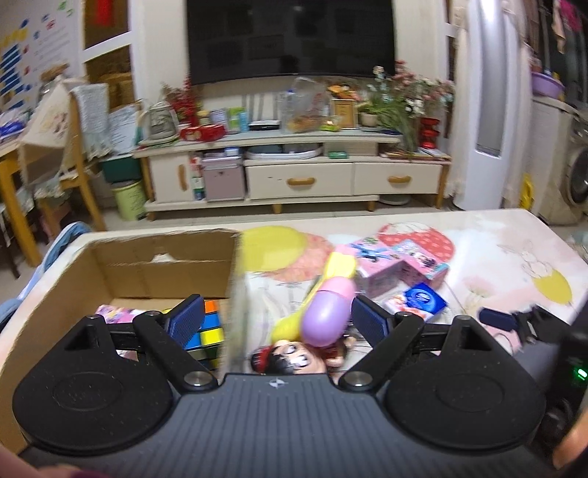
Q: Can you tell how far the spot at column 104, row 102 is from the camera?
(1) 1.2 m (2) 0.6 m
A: (1)
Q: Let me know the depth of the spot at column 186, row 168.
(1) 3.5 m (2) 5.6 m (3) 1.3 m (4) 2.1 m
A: (3)
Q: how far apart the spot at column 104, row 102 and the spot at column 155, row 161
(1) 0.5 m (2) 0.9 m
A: (1)
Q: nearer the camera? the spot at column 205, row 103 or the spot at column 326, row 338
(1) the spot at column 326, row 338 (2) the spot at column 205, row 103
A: (1)
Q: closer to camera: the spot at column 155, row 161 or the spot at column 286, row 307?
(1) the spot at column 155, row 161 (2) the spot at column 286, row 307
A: (2)
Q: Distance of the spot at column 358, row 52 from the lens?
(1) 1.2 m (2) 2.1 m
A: (1)
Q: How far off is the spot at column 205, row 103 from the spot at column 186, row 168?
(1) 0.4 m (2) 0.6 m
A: (1)
